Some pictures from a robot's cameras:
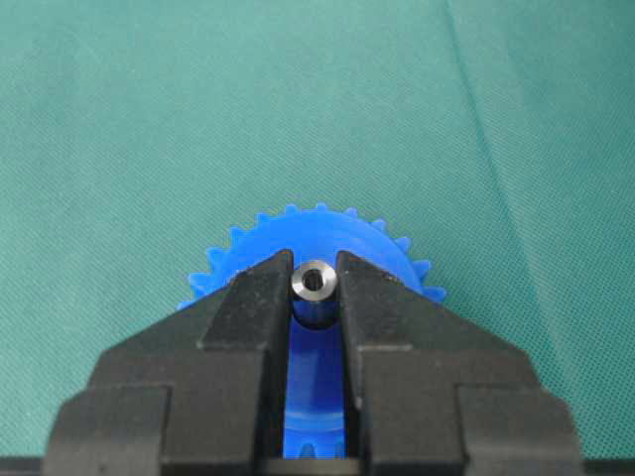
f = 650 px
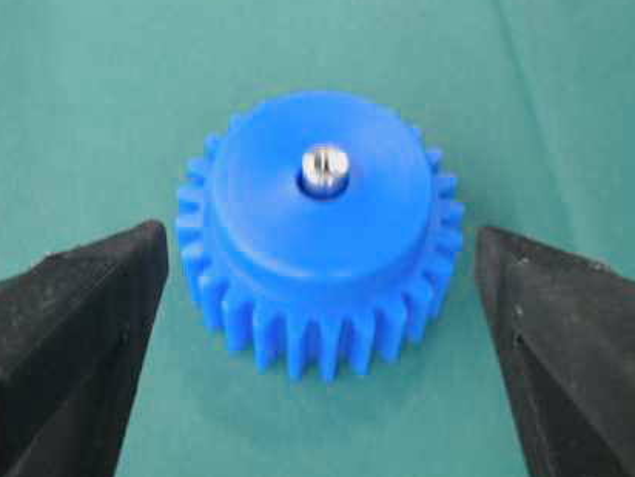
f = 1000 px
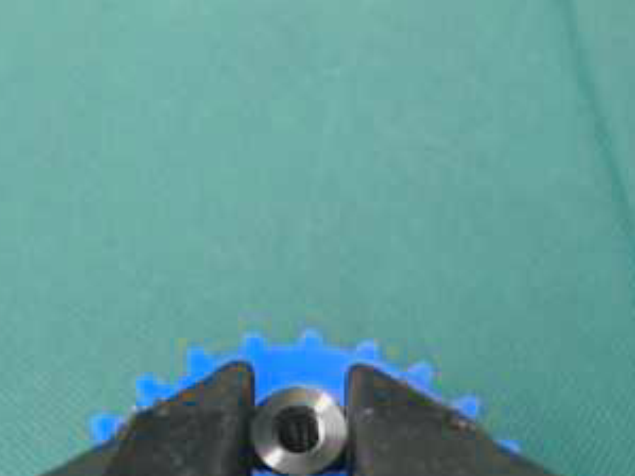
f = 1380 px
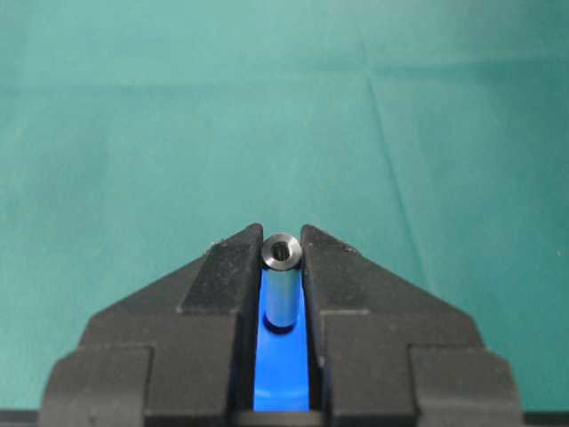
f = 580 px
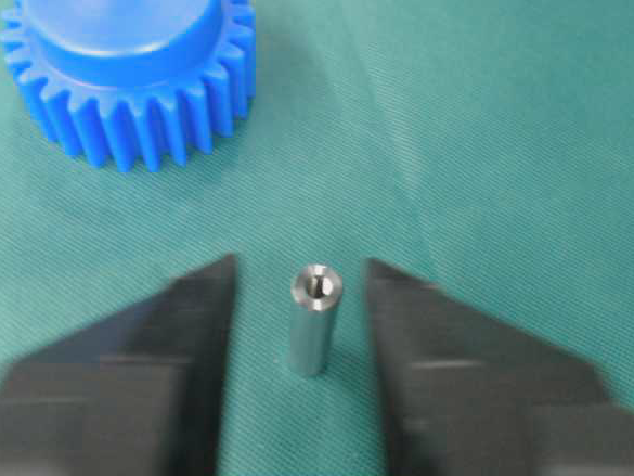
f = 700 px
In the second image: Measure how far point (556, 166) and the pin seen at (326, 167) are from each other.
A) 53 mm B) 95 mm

B

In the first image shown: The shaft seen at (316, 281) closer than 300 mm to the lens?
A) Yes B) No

A

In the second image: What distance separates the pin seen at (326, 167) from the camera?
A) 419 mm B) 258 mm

B

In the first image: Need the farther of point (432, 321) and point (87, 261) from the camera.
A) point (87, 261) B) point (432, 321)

A

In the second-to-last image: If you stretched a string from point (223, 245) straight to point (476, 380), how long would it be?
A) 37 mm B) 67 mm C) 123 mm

B

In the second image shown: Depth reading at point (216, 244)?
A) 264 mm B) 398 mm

A

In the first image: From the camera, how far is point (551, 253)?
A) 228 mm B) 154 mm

A

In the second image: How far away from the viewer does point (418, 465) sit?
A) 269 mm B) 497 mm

A

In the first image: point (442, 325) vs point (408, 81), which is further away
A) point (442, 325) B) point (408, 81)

B

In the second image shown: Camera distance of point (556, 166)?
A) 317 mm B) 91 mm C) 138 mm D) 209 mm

A

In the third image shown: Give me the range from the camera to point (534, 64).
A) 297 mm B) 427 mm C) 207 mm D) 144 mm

A

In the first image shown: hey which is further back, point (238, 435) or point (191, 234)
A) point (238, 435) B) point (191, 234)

B

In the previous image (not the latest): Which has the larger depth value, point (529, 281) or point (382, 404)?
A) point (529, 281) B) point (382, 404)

A

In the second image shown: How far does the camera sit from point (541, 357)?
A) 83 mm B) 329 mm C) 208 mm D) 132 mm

D

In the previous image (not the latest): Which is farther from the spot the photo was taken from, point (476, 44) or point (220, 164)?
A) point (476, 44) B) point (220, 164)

A

